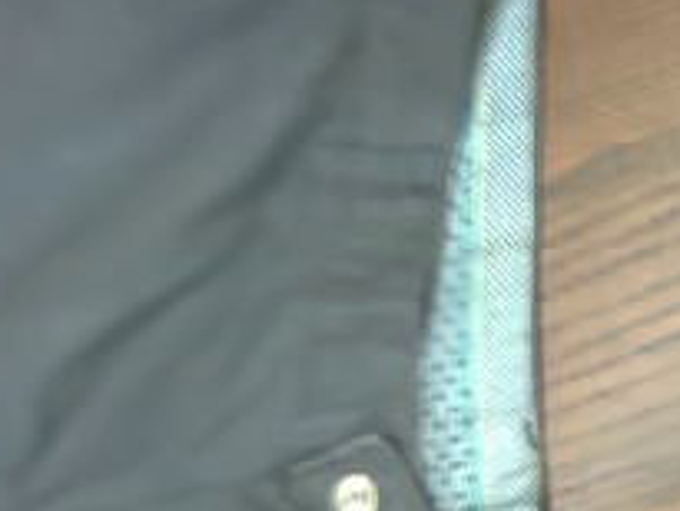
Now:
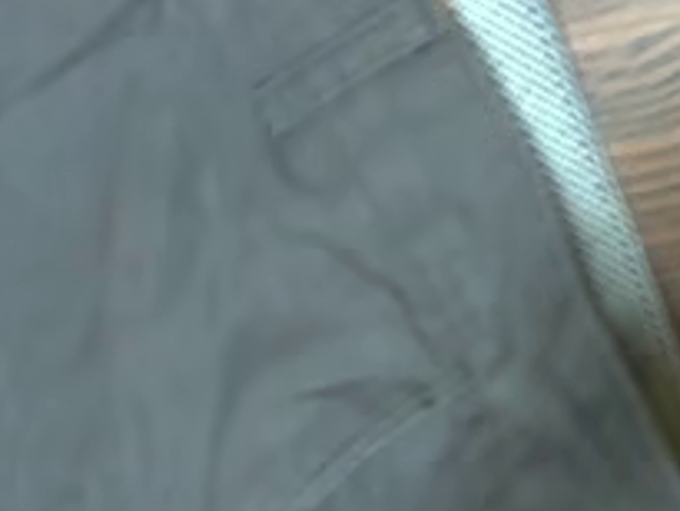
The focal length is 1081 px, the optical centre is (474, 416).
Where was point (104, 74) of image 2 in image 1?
out of view
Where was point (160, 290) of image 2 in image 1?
out of view
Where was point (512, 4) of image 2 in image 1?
out of view
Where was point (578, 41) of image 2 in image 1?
out of view
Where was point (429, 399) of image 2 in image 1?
out of view
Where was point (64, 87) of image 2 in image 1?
out of view
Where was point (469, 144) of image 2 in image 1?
out of view
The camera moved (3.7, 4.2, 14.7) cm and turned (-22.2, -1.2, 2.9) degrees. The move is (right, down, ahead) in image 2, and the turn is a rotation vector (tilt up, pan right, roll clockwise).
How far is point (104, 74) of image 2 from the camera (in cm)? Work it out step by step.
Same point in image 1: out of view, so can't triangulate
Depth by eye: about 25.5 cm
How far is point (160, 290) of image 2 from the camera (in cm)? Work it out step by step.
Same point in image 1: out of view, so can't triangulate
Depth by eye: about 27.1 cm
